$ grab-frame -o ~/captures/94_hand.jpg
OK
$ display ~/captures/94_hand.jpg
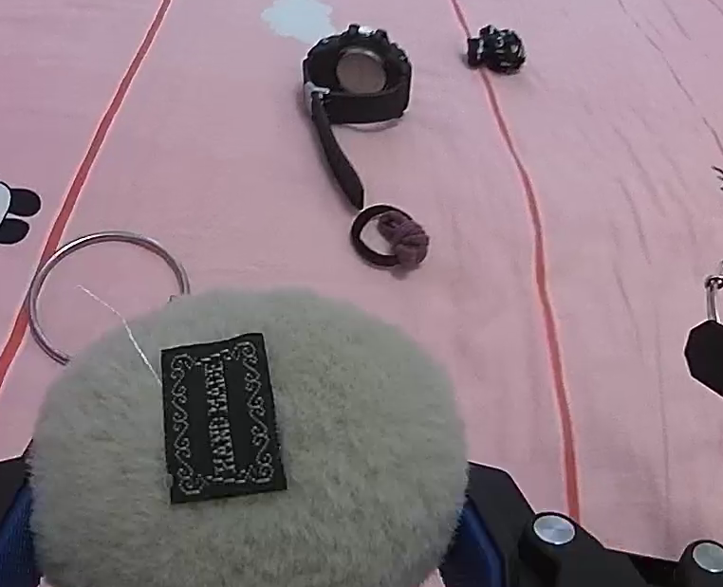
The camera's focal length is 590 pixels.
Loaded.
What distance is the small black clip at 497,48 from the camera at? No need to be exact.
approximately 414 mm
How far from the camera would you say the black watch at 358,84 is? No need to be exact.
approximately 360 mm
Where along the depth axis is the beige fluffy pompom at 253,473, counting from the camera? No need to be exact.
approximately 79 mm
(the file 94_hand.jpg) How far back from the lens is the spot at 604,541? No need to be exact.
approximately 227 mm
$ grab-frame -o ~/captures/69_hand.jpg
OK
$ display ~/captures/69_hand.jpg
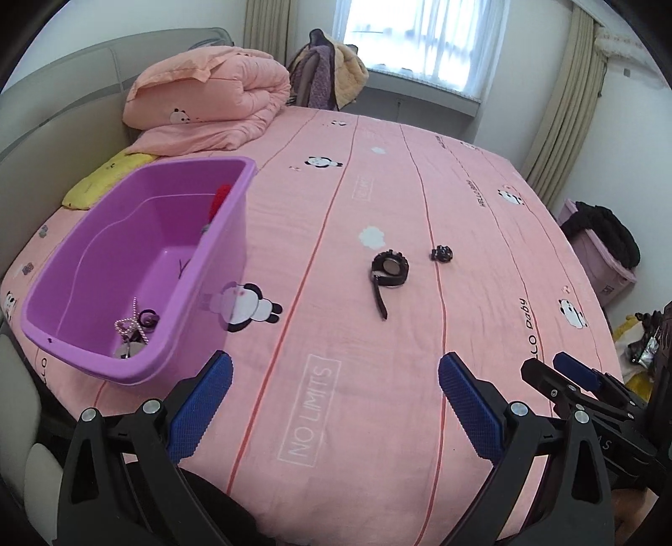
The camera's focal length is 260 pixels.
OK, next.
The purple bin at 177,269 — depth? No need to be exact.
approximately 425 mm
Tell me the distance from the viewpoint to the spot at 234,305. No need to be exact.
approximately 392 mm
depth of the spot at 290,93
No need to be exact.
approximately 1382 mm
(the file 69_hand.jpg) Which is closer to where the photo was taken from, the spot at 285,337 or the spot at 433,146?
the spot at 285,337
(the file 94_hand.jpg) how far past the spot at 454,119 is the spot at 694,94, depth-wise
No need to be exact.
approximately 127 mm
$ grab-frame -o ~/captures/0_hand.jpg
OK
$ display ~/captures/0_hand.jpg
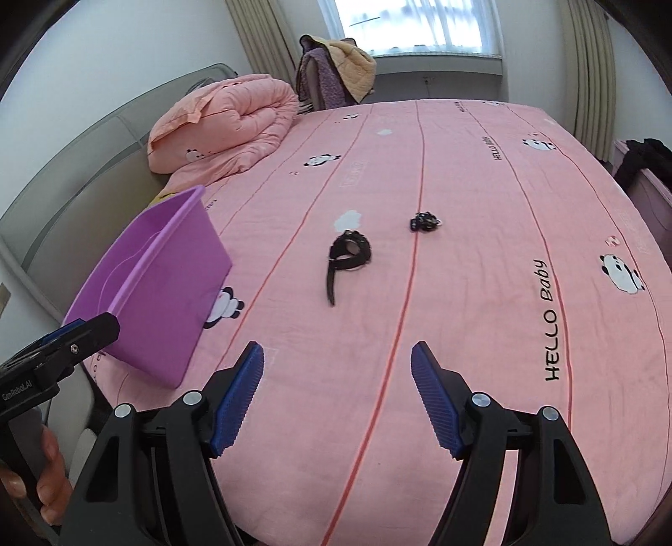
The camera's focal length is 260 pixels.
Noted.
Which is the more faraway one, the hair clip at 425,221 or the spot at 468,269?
the hair clip at 425,221
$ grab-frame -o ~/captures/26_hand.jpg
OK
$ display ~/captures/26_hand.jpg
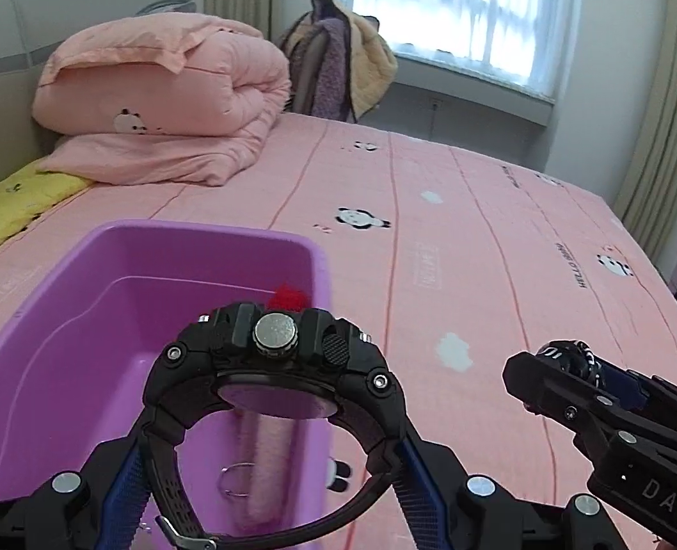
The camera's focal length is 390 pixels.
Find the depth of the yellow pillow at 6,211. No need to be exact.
approximately 635 mm
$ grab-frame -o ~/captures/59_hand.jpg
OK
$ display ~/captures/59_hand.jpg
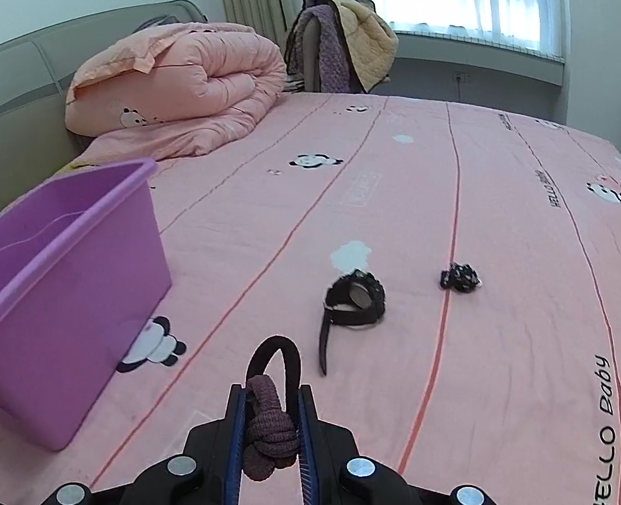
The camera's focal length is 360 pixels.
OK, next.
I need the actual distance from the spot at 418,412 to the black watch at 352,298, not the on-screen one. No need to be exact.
approximately 167 mm
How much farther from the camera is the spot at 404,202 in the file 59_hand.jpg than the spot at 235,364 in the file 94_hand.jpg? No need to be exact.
550 mm
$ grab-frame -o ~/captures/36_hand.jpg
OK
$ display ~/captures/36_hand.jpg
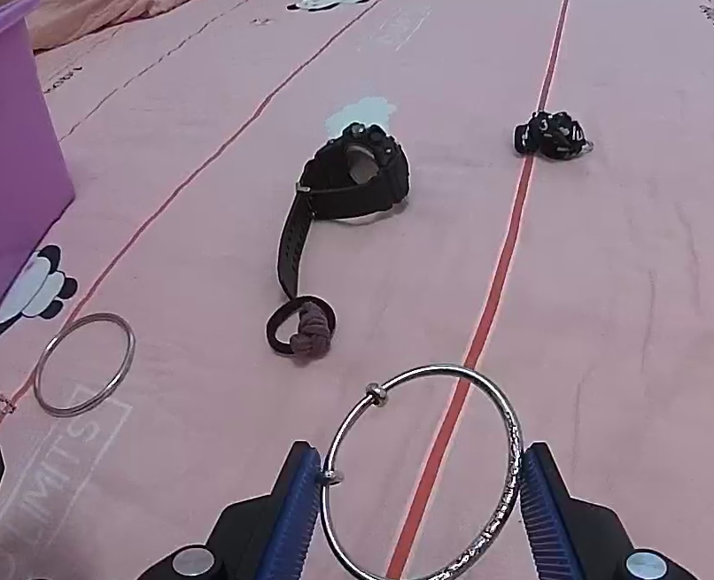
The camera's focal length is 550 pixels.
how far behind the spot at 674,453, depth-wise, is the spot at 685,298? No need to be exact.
approximately 57 mm
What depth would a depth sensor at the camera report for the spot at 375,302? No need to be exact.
approximately 292 mm
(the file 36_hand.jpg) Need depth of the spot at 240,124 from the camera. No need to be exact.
approximately 471 mm
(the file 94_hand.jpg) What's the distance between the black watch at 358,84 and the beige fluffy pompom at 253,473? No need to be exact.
approximately 323 mm
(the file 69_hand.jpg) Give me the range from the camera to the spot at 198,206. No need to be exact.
approximately 406 mm
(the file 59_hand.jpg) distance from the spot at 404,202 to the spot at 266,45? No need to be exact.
approximately 991 mm
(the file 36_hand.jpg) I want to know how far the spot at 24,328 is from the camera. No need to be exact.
approximately 328 mm
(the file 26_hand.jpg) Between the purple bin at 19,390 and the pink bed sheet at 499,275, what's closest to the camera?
the purple bin
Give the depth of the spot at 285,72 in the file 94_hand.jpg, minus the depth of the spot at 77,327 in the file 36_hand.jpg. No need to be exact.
48 mm
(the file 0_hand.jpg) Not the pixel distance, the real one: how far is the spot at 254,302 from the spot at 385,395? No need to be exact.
approximately 271 mm
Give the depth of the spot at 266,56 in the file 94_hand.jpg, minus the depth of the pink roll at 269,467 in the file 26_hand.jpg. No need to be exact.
118 mm
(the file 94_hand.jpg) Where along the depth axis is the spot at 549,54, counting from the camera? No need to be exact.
approximately 470 mm
